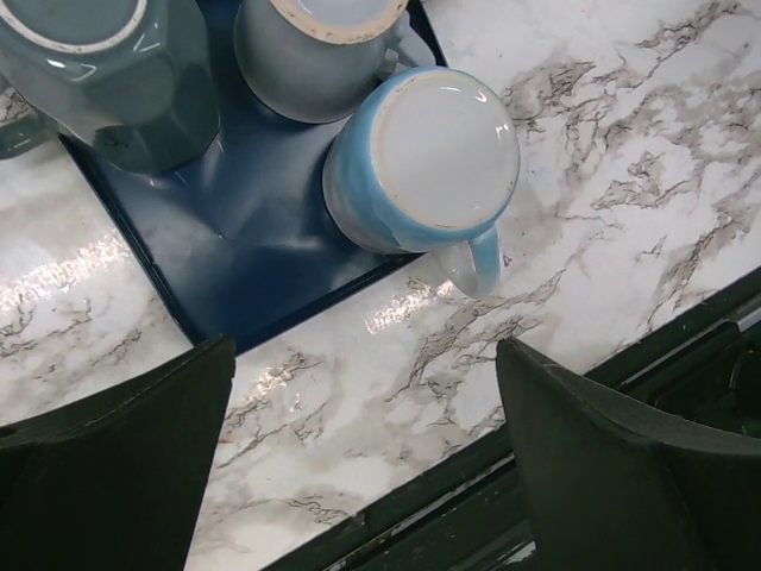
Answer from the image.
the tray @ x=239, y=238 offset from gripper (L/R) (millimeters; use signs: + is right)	-78
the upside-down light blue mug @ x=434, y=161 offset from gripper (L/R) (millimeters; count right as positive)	29
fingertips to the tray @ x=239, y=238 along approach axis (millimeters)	118
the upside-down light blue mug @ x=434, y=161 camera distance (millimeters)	207
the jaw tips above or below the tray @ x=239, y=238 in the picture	below
